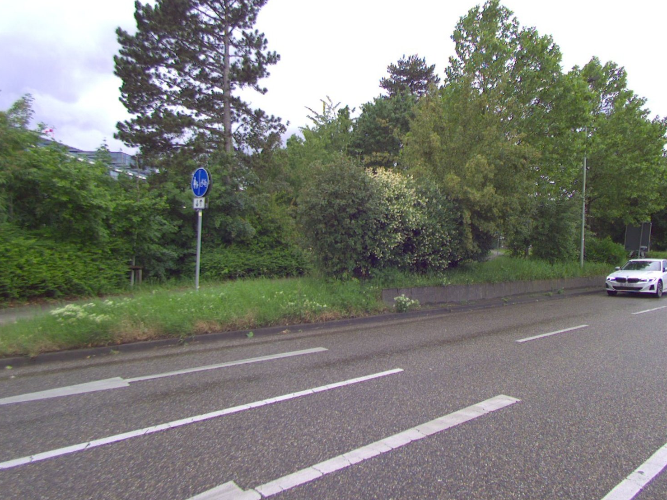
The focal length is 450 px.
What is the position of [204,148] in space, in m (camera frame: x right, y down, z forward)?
(-5.24, -4.01, 18.76)

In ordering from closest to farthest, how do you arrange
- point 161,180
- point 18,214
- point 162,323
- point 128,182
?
point 162,323 < point 18,214 < point 128,182 < point 161,180

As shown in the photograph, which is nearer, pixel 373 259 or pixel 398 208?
pixel 398 208

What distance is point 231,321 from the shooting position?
8298mm

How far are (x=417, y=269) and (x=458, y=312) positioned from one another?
2.47 m

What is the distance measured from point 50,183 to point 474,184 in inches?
464

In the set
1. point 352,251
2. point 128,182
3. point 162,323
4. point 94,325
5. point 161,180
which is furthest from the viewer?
point 161,180

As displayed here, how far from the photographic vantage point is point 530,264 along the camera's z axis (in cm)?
1624

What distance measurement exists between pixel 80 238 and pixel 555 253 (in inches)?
701

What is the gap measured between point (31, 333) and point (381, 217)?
7.79 metres

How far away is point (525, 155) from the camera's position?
1368 cm

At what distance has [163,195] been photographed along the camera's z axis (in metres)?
17.6

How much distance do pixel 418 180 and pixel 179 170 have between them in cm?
959

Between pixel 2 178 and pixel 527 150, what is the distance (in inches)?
532

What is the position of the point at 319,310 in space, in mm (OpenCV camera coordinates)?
(-281, 1229, 9505)

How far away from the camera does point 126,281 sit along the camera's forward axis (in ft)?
47.1

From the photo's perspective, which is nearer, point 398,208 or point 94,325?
point 94,325

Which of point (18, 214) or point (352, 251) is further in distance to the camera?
point (18, 214)

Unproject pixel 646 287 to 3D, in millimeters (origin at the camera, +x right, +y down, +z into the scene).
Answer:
(11640, 1329, 15875)

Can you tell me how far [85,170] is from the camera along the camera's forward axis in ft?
47.8

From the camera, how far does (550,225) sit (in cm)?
1809

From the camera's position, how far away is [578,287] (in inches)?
703

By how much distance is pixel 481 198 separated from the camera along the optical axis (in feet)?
42.6
